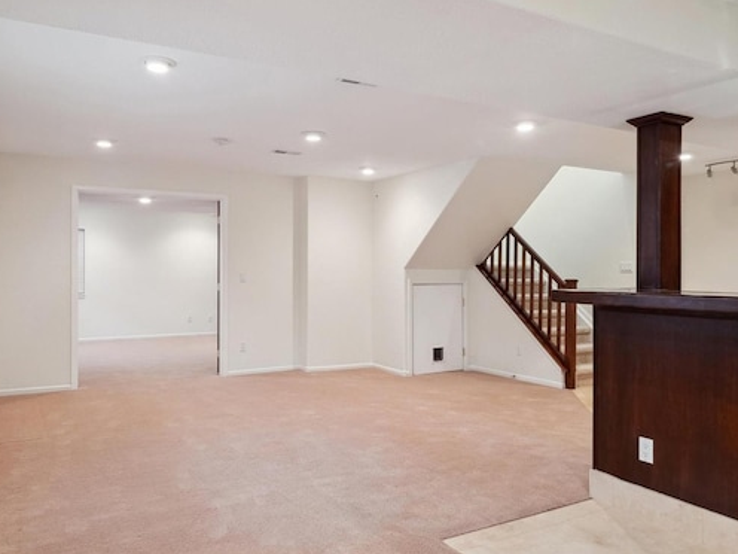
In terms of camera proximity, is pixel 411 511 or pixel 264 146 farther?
pixel 264 146

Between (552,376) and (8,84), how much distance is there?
5.46 m

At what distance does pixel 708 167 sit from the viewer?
6295 mm

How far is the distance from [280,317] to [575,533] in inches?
188

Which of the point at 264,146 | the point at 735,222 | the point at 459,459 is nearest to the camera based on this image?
the point at 459,459

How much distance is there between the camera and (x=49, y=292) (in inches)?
223

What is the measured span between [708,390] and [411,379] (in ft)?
13.4

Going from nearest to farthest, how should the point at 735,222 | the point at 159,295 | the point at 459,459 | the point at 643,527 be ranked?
the point at 643,527
the point at 459,459
the point at 735,222
the point at 159,295

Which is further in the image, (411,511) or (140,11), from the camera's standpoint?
(411,511)

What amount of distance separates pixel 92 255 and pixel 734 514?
10158 mm

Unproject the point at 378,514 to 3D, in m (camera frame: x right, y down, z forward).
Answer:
(0.05, 1.19, 2.82)

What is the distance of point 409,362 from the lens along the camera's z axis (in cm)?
669

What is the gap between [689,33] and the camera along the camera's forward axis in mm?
2264

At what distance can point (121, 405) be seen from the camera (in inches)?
200

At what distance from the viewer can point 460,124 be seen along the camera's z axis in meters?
4.40

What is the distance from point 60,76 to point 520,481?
12.0ft

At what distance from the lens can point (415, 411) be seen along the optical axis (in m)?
4.93

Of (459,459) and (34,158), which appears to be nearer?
(459,459)

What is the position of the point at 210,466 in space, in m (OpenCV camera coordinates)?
(-0.99, 1.19, 3.48)

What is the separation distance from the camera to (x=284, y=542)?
2.51 meters

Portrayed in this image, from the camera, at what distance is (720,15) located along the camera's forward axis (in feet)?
7.84

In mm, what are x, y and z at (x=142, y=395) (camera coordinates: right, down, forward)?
(-2267, 1181, 5519)

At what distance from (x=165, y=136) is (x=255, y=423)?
2557 mm
